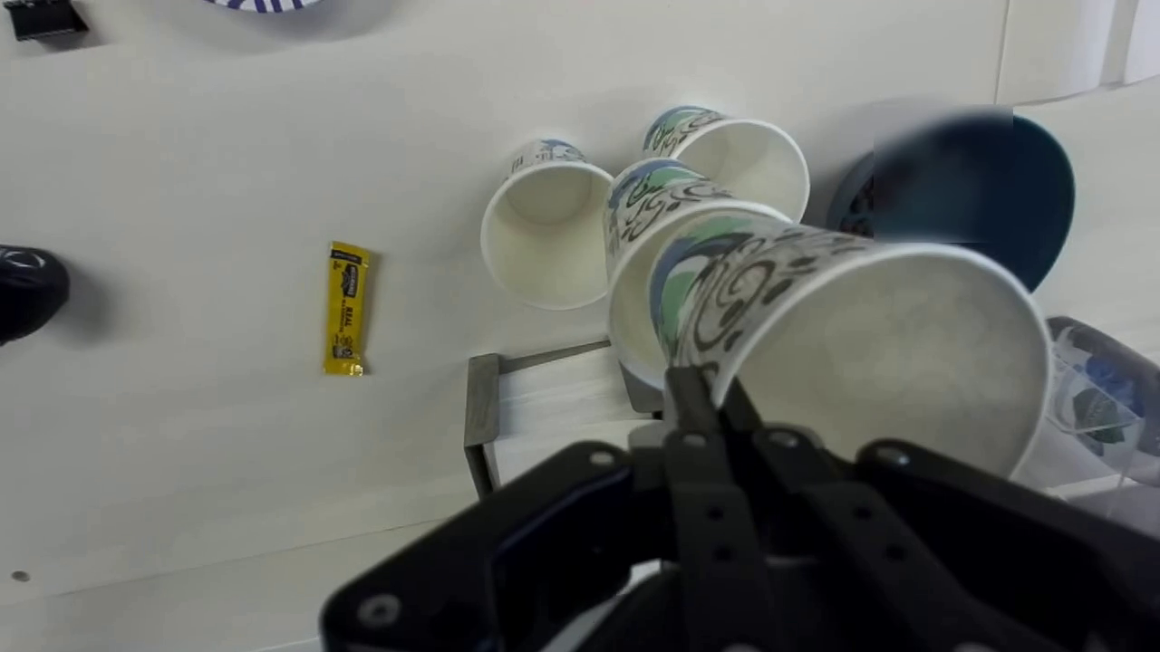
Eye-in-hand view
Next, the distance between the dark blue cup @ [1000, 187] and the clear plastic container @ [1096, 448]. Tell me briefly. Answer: I get 0.229 meters.
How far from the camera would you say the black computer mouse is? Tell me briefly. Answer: Approximately 0.424 meters.
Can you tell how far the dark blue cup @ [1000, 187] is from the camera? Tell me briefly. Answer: I'd say 0.488 meters.
